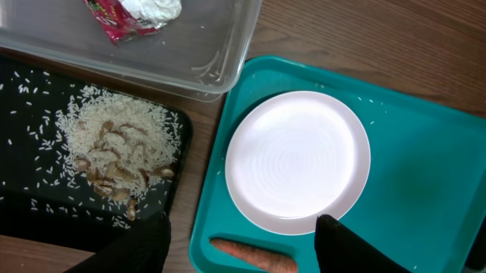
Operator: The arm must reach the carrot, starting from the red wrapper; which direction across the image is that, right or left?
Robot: Right.
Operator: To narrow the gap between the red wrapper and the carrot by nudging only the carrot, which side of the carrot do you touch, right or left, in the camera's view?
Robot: Right.
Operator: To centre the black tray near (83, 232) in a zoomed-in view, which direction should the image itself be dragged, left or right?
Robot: Right.
